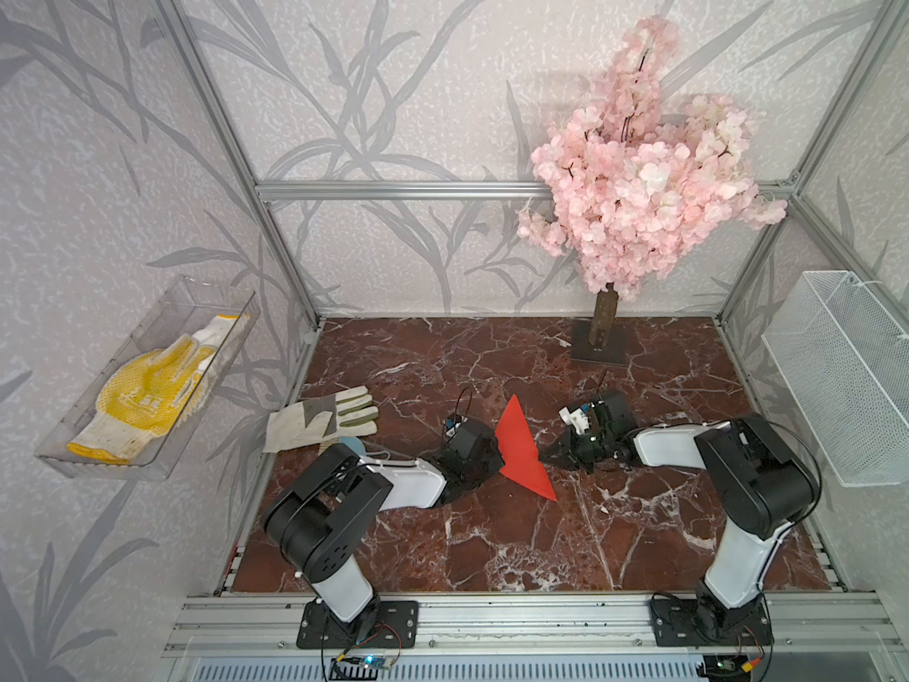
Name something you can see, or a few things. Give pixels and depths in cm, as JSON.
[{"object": "right aluminium corner post", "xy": [892, 15], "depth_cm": 71.6}, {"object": "white wire mesh basket", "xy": [882, 417], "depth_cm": 62.3}, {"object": "pink cherry blossom tree", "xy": [638, 187], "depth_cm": 61.0}, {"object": "aluminium base rail", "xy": [206, 626], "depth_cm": 76.9}, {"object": "horizontal aluminium back bar", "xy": [270, 191], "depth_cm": 95.4}, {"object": "white grey work glove", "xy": [350, 413], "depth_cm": 101.9}]
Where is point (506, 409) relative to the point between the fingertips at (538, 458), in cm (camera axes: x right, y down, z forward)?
-6.8, -9.2, 10.4
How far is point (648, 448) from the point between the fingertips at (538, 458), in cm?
28.5
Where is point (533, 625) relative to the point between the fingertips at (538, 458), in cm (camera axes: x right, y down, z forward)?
-2.3, 25.7, -15.9
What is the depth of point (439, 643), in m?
0.744
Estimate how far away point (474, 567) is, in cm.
81.5
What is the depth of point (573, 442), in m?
0.860
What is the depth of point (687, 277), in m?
1.189
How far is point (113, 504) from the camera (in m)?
0.637
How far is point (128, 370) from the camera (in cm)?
63.3
